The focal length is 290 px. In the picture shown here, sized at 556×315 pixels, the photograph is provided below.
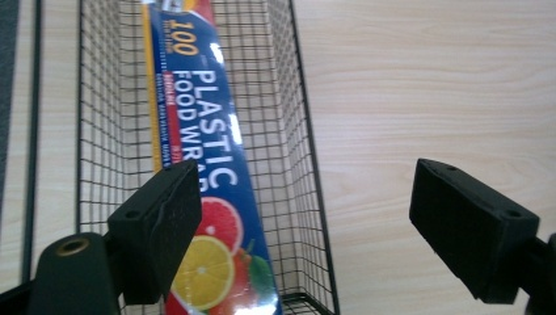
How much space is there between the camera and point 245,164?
0.516 feet

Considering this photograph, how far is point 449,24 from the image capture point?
13.61 inches

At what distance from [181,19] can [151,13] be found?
0.02 meters

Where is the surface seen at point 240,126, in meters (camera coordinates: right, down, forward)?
(-0.036, -0.029, 0.270)

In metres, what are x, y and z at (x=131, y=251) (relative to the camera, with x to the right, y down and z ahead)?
(-0.033, 0.021, 0.064)

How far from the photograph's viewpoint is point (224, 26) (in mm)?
288

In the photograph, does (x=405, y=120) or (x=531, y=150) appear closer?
(x=405, y=120)

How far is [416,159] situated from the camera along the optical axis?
11.75 inches

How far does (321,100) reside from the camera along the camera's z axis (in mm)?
293

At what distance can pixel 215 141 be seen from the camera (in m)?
0.16

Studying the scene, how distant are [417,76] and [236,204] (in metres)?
0.28

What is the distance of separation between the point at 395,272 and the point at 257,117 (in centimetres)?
19.7

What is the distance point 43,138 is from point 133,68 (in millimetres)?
95

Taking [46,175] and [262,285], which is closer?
[262,285]

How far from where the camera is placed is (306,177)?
27.1cm

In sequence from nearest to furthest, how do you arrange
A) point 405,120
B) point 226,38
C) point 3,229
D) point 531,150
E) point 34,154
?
point 34,154 < point 3,229 < point 226,38 < point 405,120 < point 531,150

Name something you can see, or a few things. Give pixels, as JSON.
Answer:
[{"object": "black wire basket", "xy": [298, 131]}]

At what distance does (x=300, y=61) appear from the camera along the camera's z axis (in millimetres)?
207
